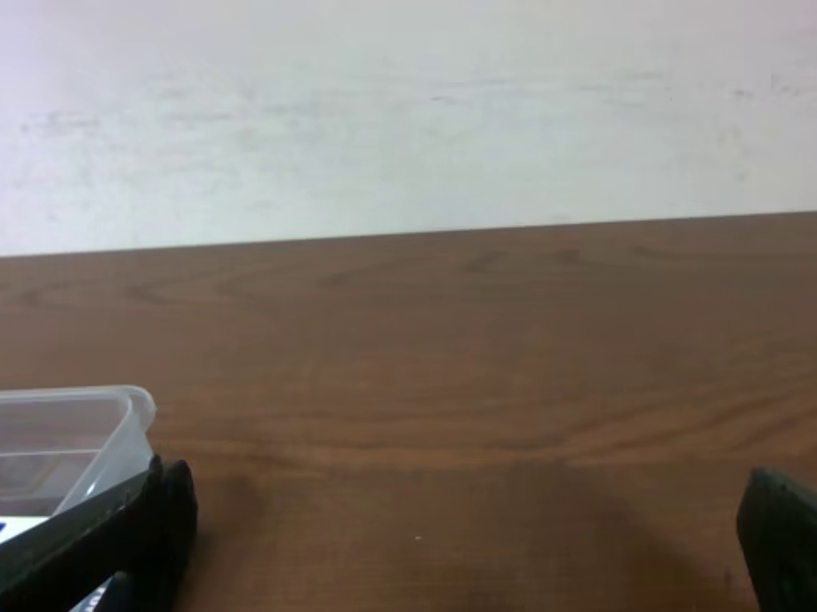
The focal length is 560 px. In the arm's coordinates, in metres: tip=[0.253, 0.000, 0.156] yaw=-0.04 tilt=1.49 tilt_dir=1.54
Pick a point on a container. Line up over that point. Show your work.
Container: pixel (28, 450)
Where the gripper would land: below the picture
Error right in the picture ~ -0.219 m
Error up in the picture ~ 0.125 m
Picture right, in the arm's axes = (cos(yaw), sin(yaw)) = (cos(-0.04), sin(-0.04)) = (0.999, -0.040)
Picture up, in the arm's axes = (-sin(yaw), cos(yaw)) = (0.040, 0.999)
Move = error right * picture right + error up * picture up = -0.219 * (0.999, -0.040) + 0.125 * (0.040, 0.999) = (-0.214, 0.134) m
New position = tip + move = (0.253, 0.000) + (-0.214, 0.134) = (0.039, 0.134) m
Length of the move = sqrt((-0.214)**2 + 0.134**2) = 0.252 m
Lined up already (within 0.02 m)? 0.252 >= 0.02, so no
